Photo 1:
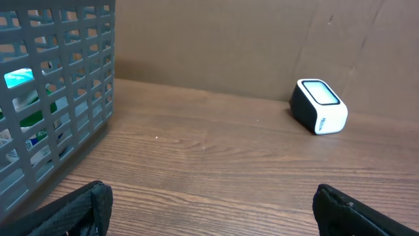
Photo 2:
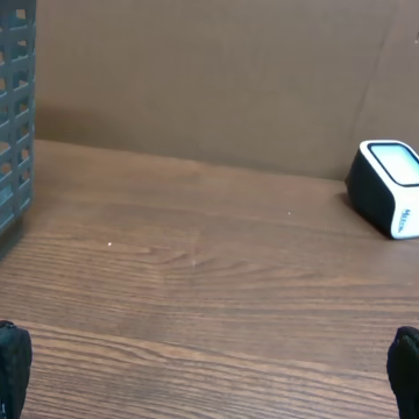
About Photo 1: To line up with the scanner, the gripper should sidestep right.
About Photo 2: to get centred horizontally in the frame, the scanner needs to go left.
